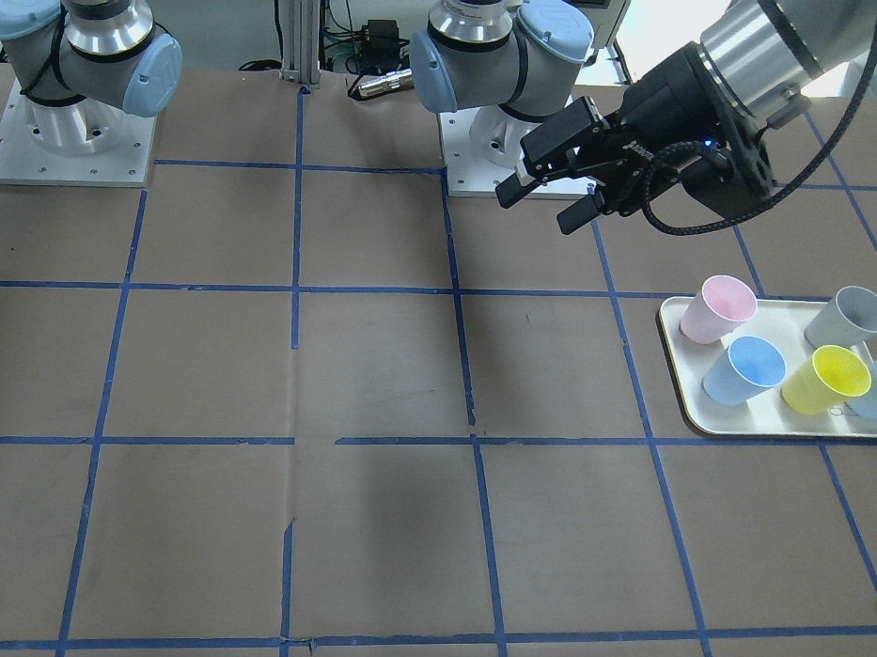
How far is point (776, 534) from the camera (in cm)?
82.4
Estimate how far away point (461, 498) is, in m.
0.824
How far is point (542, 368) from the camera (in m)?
0.921
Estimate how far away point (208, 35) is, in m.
2.296
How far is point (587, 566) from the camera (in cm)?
79.2
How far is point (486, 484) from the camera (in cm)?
83.4
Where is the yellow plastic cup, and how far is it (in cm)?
(834, 374), 88.4 cm
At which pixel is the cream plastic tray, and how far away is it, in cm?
(786, 323), 97.3 cm
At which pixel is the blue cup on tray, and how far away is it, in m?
(749, 366), 0.896 m
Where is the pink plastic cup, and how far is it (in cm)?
(725, 302), 93.6 cm
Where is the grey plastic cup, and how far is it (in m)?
(854, 314), 0.931 m
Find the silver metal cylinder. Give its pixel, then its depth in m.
(394, 81), 1.180 m
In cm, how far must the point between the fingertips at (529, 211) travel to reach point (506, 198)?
5.0
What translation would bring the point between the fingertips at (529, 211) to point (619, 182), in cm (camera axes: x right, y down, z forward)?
6.3, -1.5, -4.3
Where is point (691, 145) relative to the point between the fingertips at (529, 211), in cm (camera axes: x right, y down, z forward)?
8.9, -2.8, -10.4
